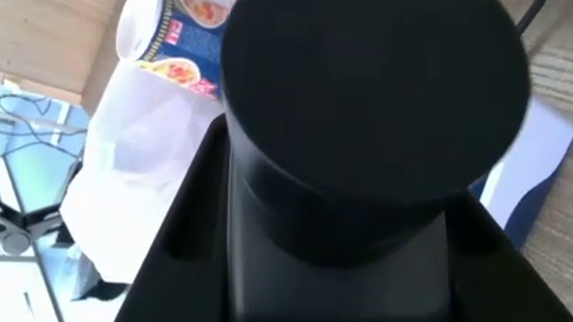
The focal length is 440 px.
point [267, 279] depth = 2.7 in
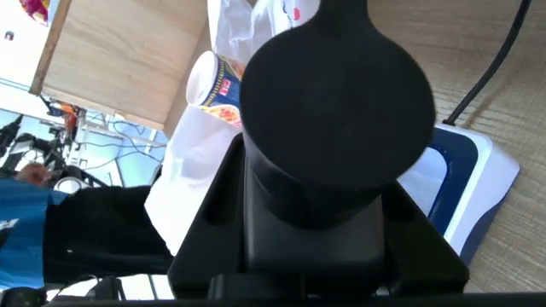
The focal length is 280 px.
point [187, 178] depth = 14.7 in
